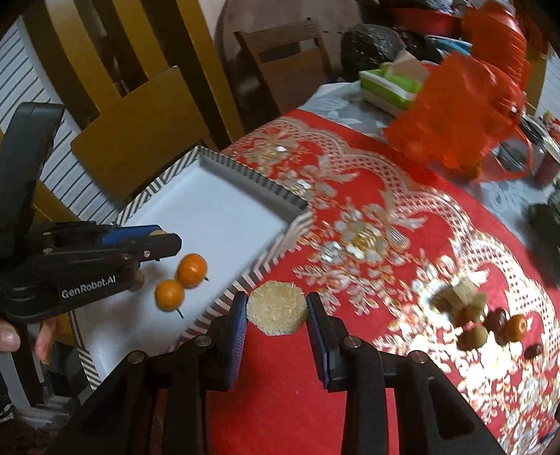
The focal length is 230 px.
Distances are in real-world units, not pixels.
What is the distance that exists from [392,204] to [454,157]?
115mm

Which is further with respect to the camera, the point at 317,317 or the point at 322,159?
the point at 322,159

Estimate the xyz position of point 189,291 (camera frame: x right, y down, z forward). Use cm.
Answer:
(-10.0, 7.0, 22.8)

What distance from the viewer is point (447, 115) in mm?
197

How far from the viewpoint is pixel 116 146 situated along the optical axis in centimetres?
49.8

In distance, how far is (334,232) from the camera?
24.3cm

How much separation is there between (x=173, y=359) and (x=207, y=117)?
32.07 inches

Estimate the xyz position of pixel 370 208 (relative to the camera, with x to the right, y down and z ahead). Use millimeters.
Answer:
(107, -23, 252)

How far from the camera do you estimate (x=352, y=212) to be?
0.253 meters

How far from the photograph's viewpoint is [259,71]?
61.5 centimetres

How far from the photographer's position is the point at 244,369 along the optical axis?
177 mm

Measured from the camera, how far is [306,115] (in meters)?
0.392

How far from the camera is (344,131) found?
34.5 centimetres

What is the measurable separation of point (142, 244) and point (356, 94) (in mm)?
518

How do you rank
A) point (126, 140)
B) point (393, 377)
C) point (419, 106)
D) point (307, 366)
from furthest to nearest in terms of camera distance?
point (126, 140) → point (419, 106) → point (307, 366) → point (393, 377)

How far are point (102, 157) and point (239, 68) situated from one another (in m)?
0.565

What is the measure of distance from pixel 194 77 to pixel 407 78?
2.019 feet

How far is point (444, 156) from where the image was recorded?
0.238 meters

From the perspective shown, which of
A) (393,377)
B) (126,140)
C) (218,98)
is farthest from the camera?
(218,98)

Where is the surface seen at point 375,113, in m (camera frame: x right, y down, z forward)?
(0.190, -0.229, 0.380)

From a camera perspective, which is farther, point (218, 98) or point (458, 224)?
point (218, 98)

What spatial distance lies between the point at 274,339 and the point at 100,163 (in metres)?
0.661

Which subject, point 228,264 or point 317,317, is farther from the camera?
point 228,264
